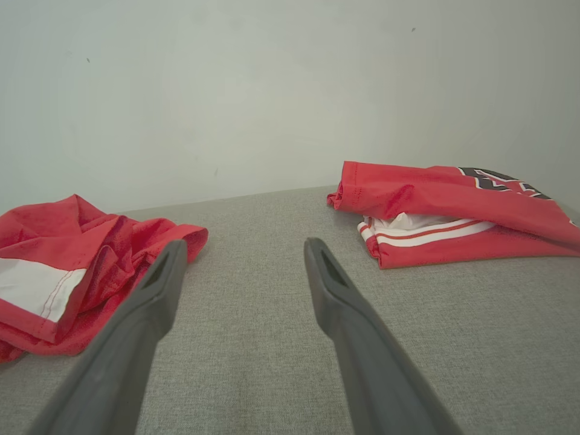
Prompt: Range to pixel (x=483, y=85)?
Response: 58.2 cm.

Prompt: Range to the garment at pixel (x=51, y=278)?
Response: 20.6 cm.

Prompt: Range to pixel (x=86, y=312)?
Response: 21.9 cm.

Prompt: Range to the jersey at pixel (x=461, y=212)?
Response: 28.7 cm.

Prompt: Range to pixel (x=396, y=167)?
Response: 38.4 cm.

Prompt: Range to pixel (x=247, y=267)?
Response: 28.3 cm.

